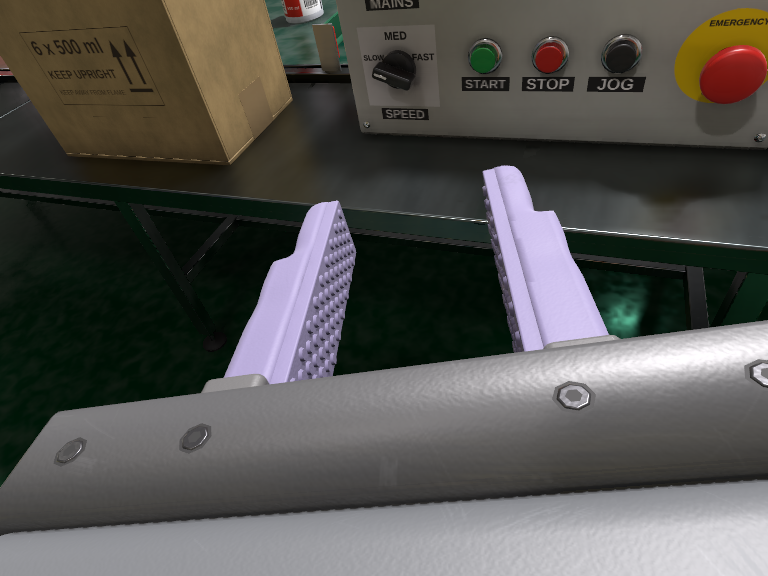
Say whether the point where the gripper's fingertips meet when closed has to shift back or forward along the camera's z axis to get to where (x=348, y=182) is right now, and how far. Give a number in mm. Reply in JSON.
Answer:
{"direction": "forward", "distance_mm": 325}

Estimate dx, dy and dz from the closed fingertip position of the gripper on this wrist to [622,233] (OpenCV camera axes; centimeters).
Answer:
(17.1, -1.8, 21.8)

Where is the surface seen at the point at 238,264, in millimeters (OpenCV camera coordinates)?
(-484, -78, 1618)

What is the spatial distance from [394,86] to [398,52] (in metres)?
0.031

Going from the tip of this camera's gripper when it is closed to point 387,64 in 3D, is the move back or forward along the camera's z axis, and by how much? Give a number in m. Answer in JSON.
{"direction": "forward", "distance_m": 0.303}

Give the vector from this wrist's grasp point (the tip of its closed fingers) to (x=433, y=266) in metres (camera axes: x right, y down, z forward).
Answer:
(0.140, -0.042, 1.322)

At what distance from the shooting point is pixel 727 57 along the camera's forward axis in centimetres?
34.0

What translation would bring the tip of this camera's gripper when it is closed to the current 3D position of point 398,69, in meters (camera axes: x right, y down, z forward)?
(0.004, -0.180, 0.301)

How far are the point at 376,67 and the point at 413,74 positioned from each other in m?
0.035

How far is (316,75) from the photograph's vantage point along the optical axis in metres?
0.660

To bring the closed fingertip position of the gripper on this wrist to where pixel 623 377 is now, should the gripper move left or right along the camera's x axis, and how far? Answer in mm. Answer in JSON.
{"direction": "right", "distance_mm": 19}

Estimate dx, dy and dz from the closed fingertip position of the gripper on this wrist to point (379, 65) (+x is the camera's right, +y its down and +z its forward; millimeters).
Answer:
(-14, -183, 300)

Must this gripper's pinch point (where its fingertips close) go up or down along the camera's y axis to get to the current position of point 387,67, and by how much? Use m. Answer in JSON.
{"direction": "up", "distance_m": 0.181}

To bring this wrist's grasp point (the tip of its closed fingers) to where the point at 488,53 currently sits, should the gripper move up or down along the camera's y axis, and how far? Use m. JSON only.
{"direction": "up", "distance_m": 0.178}

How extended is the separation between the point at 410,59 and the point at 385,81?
31 mm

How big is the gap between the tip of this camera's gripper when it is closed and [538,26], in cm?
33.6

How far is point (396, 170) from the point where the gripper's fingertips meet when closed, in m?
0.340

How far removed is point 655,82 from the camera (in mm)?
400

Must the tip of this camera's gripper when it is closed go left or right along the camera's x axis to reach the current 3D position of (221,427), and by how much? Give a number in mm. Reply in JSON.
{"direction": "left", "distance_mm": 32}

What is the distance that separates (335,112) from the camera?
0.591m
